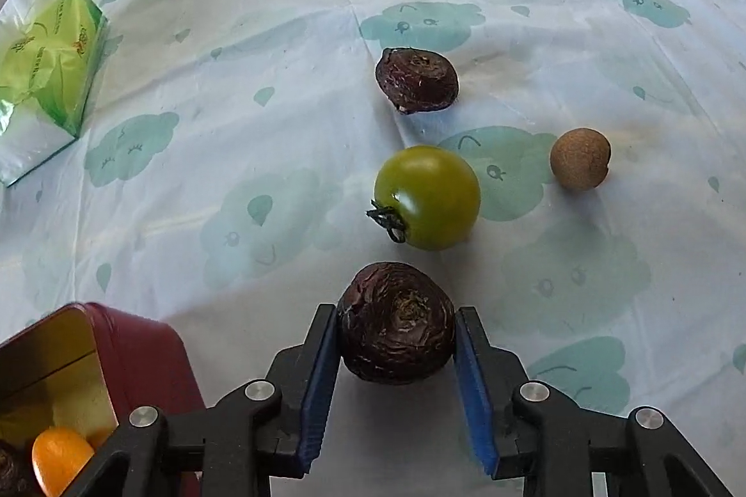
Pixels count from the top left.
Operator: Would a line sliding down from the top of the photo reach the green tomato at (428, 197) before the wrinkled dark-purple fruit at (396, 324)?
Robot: yes
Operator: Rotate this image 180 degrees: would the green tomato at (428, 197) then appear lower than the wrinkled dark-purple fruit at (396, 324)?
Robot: yes
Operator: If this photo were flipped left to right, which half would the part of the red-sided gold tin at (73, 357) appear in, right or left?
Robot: right
